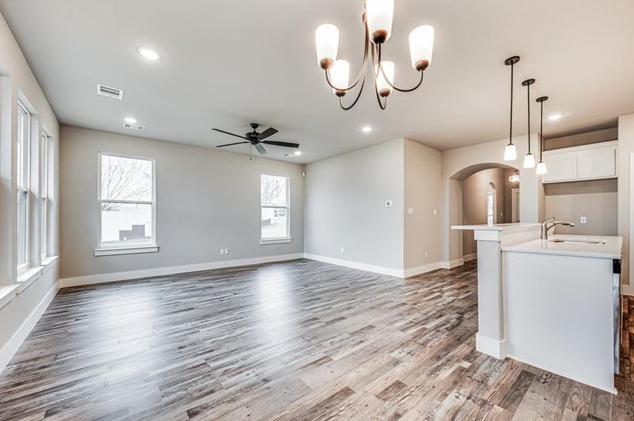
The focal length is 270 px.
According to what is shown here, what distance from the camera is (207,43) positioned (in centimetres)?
239

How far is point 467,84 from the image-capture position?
10.3ft

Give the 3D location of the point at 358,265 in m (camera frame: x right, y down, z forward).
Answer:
(0.93, 1.26, 6.13)

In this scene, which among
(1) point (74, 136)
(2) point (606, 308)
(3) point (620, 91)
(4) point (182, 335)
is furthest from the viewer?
(1) point (74, 136)

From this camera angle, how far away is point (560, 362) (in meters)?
2.09

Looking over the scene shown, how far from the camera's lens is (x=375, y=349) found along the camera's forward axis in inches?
96.7

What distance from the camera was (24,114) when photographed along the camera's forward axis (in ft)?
9.91

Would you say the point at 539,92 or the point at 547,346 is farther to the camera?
the point at 539,92

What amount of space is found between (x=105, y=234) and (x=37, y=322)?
227 cm

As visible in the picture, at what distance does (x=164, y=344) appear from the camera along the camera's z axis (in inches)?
100

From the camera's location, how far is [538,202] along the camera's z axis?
490 cm

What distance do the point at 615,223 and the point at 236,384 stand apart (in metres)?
6.33

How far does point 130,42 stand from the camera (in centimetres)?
237

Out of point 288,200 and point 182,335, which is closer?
point 182,335

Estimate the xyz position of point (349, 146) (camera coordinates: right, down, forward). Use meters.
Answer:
(0.72, -1.41, 5.94)

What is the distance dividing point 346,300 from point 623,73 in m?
4.10

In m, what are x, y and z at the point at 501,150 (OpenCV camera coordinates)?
(3.62, -1.18, 5.29)

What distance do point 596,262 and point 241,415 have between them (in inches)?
105

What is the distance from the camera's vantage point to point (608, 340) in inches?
74.4

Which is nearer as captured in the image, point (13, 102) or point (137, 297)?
point (13, 102)

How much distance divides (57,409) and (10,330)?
1208 mm

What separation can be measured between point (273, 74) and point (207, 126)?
2209 millimetres

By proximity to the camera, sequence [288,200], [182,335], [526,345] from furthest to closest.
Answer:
1. [288,200]
2. [182,335]
3. [526,345]
